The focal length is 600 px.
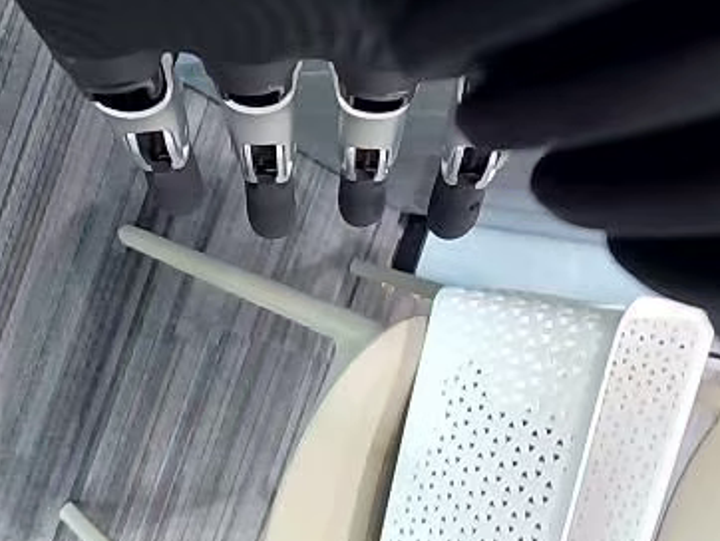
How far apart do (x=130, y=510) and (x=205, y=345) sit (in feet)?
0.816

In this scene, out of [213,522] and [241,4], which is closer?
[241,4]

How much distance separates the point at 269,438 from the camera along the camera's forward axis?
1001 mm

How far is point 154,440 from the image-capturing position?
850mm

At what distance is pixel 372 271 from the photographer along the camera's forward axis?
1.054 metres

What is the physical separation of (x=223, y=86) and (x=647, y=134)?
9.5 cm

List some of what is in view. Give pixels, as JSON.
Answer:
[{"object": "basket", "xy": [526, 510]}]

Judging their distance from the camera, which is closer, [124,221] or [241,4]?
[241,4]

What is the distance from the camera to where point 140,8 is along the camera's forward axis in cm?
8.0

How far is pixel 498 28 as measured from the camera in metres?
0.065

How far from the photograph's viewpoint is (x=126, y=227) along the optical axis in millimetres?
746

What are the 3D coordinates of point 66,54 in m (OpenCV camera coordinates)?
(-0.044, -0.033, 0.093)

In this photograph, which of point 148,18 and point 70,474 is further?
point 70,474

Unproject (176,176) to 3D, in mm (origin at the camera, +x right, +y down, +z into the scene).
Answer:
(-46, -23, 151)

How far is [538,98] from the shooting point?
0.068m

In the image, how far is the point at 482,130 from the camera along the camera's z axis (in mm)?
80

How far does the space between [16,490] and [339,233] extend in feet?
1.814

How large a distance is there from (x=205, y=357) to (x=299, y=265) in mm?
196
